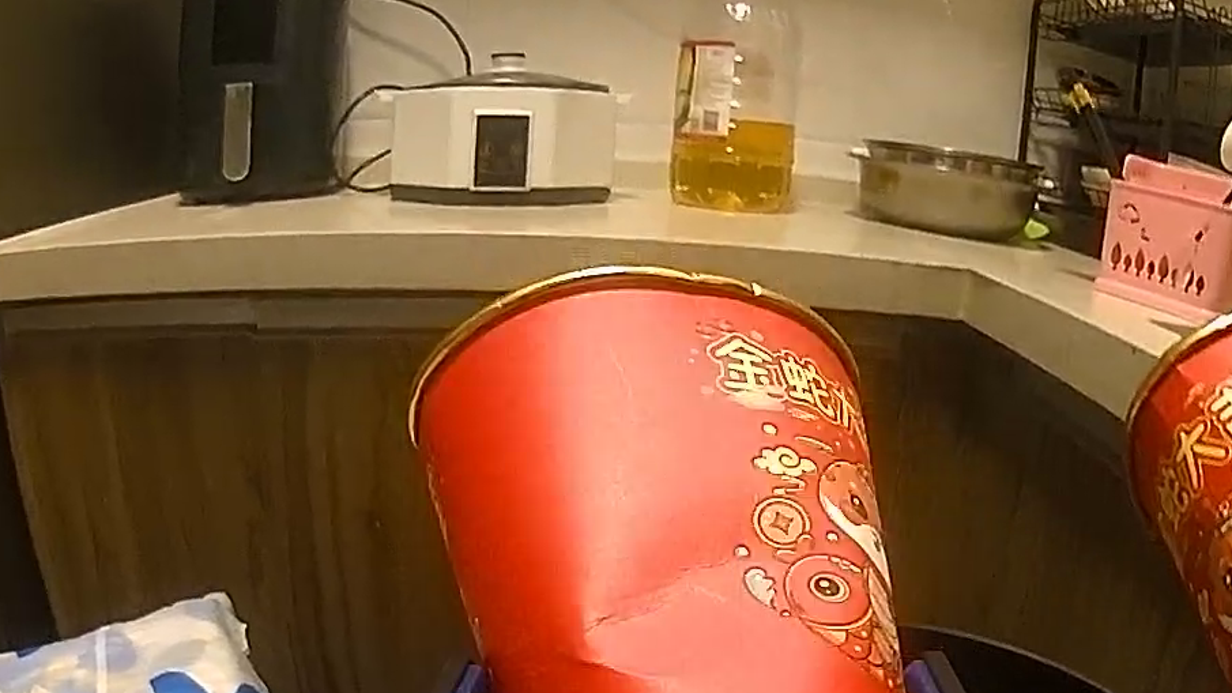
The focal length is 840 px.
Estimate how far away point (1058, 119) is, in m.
1.175
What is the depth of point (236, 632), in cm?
41.0
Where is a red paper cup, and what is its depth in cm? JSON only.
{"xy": [644, 449], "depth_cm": 11.3}
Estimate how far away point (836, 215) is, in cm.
104.5
